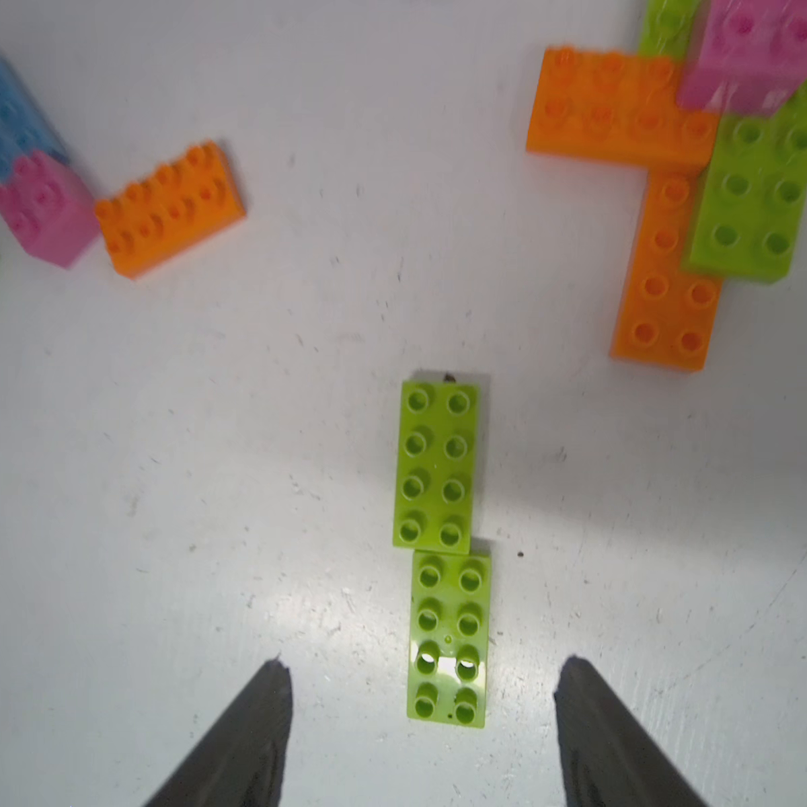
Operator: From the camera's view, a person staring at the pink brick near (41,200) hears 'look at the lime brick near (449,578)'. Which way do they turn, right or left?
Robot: right
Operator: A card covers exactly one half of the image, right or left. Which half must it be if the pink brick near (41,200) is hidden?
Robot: left
